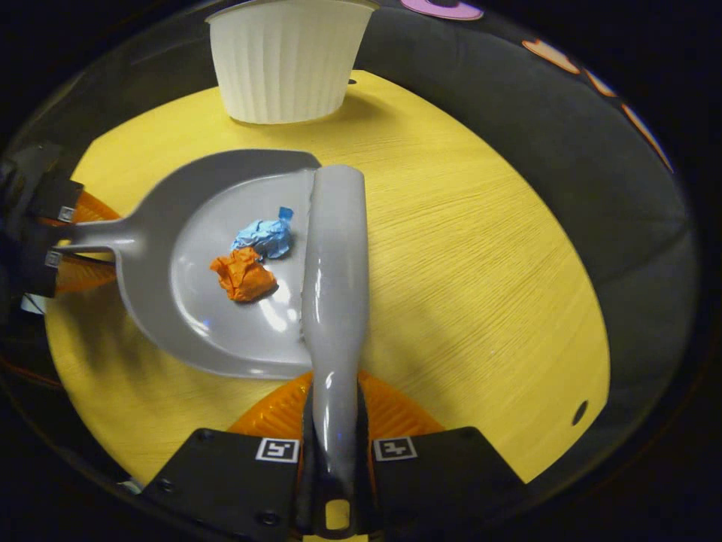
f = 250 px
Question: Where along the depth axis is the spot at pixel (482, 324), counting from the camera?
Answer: 19.7 centimeters

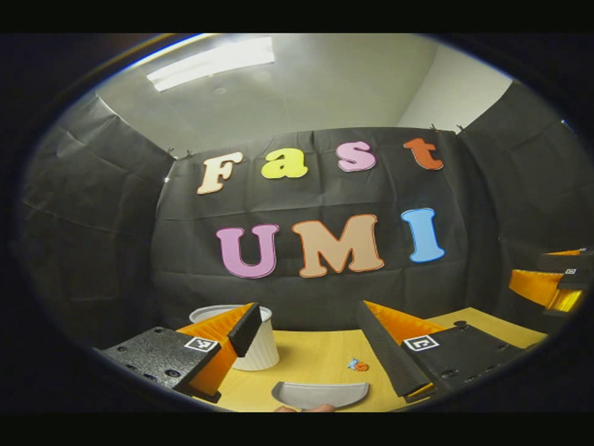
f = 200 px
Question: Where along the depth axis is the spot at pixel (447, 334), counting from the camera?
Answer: 5.9 centimeters

